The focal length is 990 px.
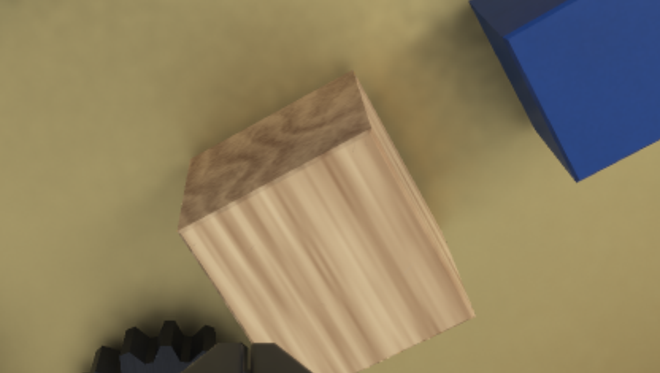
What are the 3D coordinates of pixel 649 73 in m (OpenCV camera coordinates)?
(0.057, -0.020, 0.184)

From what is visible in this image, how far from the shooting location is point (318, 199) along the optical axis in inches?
7.14

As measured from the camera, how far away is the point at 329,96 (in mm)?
206

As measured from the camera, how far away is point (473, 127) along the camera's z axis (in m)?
0.221

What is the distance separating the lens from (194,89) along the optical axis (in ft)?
0.699

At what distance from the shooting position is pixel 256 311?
0.189 m

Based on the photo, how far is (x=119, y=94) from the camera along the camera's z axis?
0.696 ft

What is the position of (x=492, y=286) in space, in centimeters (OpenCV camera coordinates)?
(3.8, 2.4, 23.6)

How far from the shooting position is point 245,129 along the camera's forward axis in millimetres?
216

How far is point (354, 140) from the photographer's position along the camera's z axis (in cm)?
17.8

